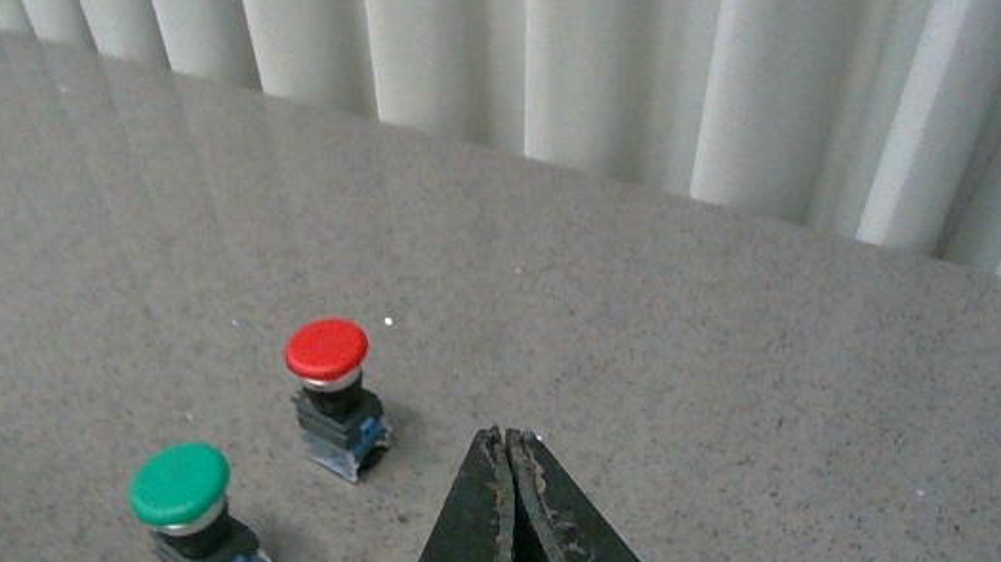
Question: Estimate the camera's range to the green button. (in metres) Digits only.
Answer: 0.291

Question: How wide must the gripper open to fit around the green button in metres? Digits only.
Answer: 0.038

